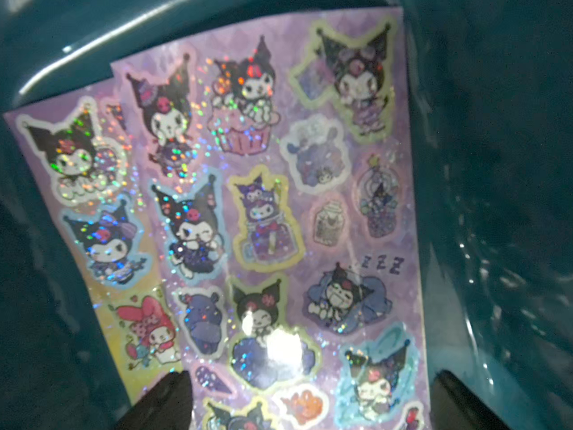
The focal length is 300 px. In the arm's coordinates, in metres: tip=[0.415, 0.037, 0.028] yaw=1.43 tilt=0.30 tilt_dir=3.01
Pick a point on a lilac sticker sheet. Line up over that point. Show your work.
Lilac sticker sheet: pixel (266, 107)
Spot straight below the gripper: (311, 368)
Offset right in the picture: about -0.012 m
Offset up in the picture: about 0.079 m
Picture right, in the arm's axes = (cos(yaw), sin(yaw)) = (cos(1.43), sin(1.43)) = (0.140, 0.990)
Picture up, in the arm's axes = (-sin(yaw), cos(yaw)) = (-0.990, 0.140)
Move = offset right * picture right + offset up * picture up = -0.012 * (0.140, 0.990) + 0.079 * (-0.990, 0.140) = (-0.080, -0.001) m
New position = tip + move = (0.415, 0.037) + (-0.080, -0.001) = (0.335, 0.036) m
Distance to move = sqrt((-0.080)^2 + (-0.001)^2) = 0.080 m
Lined up to begin with (within 0.02 m)? 0.080 >= 0.02, so no
